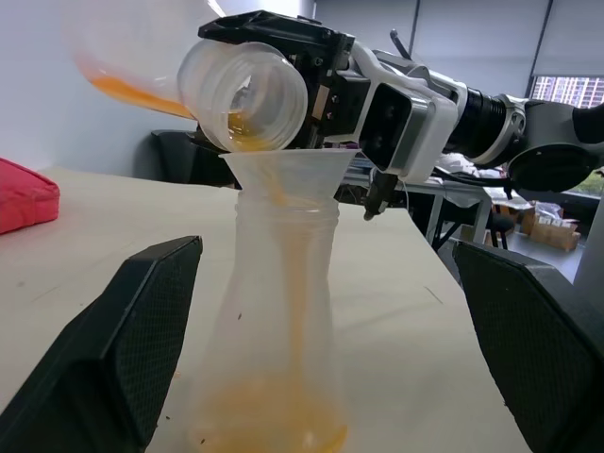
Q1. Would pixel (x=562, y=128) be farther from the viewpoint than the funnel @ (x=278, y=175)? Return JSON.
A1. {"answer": true}

